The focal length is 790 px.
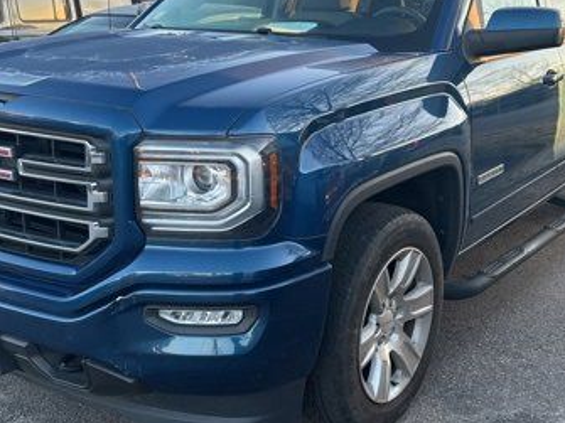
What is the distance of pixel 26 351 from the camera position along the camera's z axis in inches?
100

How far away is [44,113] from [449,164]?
1.52 metres

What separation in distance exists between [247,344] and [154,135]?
26.0 inches

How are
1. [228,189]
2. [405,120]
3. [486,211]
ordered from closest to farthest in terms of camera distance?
[228,189]
[405,120]
[486,211]

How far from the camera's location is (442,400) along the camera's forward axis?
3.31 meters

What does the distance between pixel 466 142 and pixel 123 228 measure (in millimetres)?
1515

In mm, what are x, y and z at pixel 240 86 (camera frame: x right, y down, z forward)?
(-131, -392, 2502)

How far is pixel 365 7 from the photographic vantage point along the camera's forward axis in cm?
358

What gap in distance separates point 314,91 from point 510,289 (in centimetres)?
250

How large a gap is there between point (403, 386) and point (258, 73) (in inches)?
52.2

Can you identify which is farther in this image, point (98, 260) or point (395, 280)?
point (395, 280)

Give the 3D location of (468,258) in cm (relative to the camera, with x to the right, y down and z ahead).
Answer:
(117, 30, 494)

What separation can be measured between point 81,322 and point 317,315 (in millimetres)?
709

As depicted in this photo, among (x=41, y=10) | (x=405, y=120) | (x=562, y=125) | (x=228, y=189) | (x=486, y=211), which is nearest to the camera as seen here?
(x=228, y=189)

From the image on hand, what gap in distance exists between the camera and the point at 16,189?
2565 mm

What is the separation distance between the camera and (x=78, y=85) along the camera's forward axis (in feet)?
8.27

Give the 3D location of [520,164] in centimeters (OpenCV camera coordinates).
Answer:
(116, -23, 382)

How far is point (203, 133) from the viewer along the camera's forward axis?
2.28 metres

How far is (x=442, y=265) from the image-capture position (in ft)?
10.6

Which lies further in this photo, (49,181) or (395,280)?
(395,280)

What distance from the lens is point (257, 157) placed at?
2275mm

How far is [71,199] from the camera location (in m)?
2.43

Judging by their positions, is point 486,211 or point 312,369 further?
point 486,211
